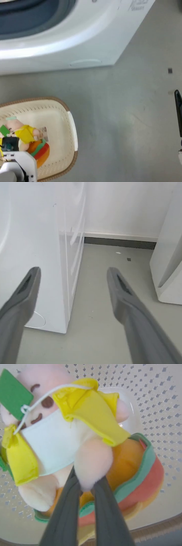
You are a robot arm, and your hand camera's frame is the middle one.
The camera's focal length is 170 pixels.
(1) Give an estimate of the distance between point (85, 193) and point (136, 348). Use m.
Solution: 0.685 metres
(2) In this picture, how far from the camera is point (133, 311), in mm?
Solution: 83 millimetres
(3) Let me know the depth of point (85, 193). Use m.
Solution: 0.659 metres
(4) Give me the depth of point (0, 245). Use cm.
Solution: 29.1 centimetres
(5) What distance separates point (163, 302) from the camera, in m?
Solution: 0.645 metres
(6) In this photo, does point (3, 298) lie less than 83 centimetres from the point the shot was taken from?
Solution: yep
